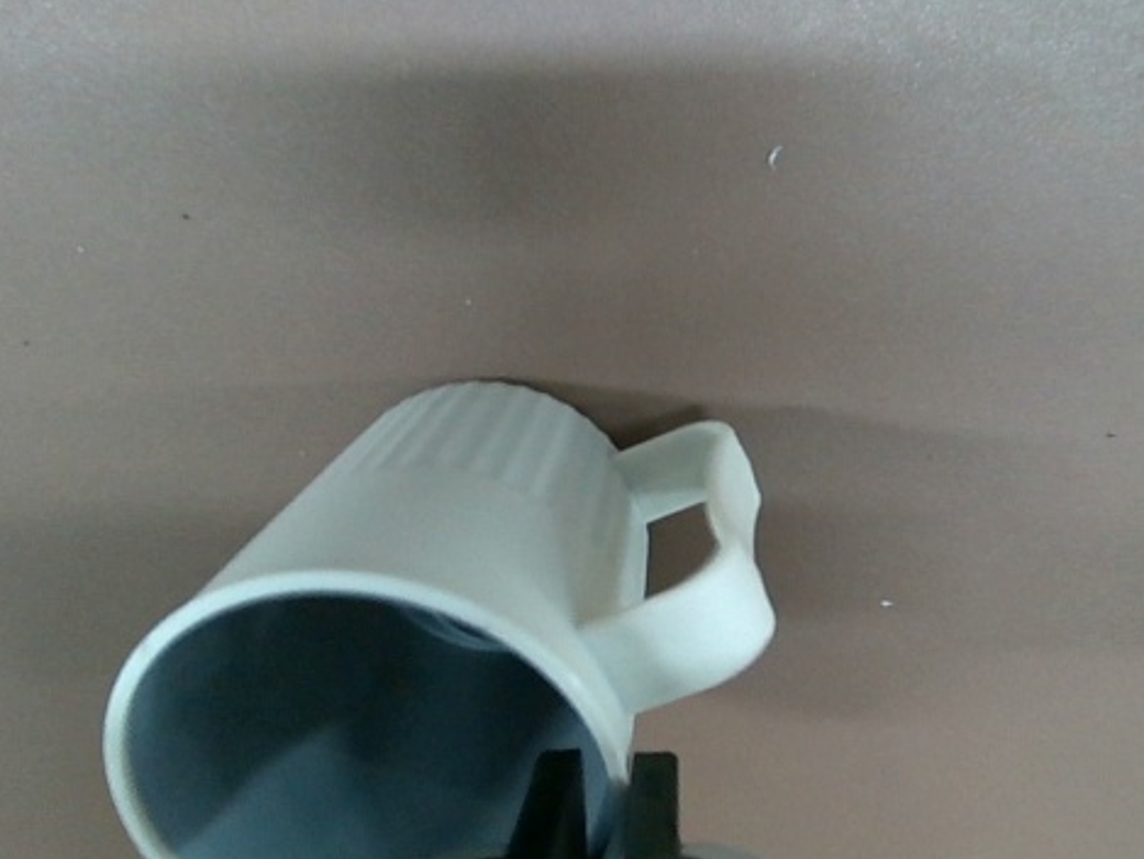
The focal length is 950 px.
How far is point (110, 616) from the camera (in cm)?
26.5
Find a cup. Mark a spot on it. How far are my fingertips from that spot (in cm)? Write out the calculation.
Where the fingertips would meet: at (609, 801), depth ≈ 16.4 cm
Cup: at (413, 740), depth ≈ 20.7 cm
Forward = object depth − fingertip depth = 20.7 − 16.4 = 4.3 cm
Right of the fingertips ≈ -4.6 cm
Down from the fingertips ≈ 0.2 cm
Total distance = √(forward² + right² + down²) = √(4.3² + (-4.6)² + 0.2²) = 6.3 cm
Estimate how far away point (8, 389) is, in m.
0.241
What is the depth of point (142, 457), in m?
0.244
